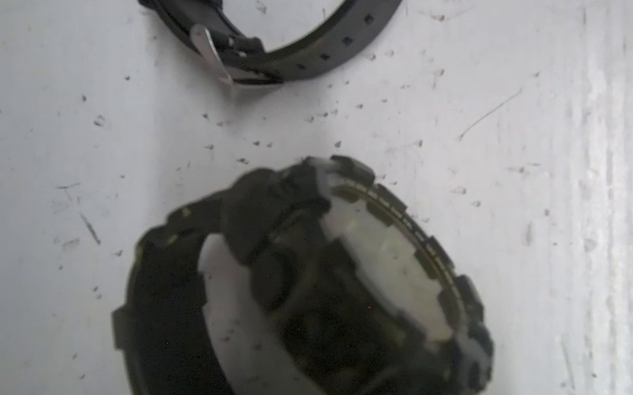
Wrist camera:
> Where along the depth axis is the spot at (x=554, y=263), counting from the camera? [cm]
9.6 cm
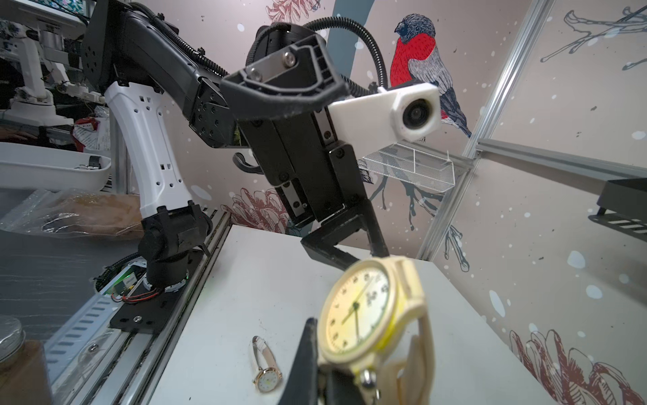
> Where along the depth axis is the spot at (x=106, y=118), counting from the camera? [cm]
79.2 cm
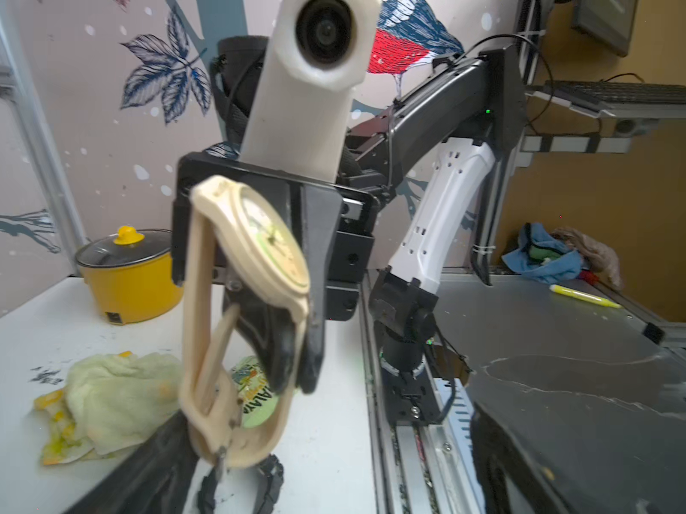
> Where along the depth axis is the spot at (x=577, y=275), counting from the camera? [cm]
68.6 cm
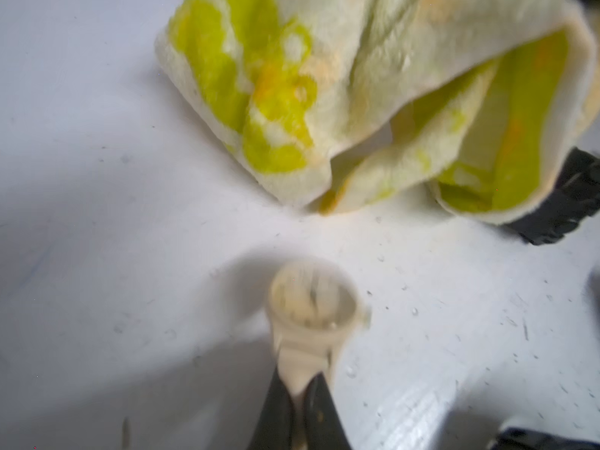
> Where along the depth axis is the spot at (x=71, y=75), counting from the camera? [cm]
14.0 cm
